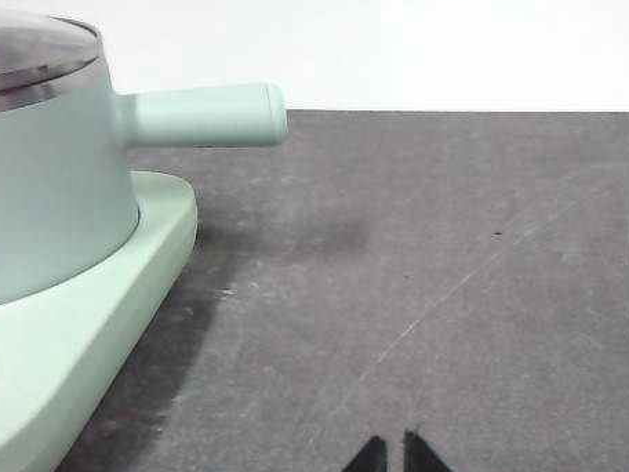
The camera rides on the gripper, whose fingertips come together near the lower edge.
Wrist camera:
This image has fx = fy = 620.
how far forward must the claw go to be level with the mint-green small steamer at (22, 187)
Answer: 15.4 centimeters ahead.
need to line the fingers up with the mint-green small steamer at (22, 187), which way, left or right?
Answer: My answer: left.
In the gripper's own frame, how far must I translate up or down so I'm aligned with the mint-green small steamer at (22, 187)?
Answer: Go 2.5 centimeters up.
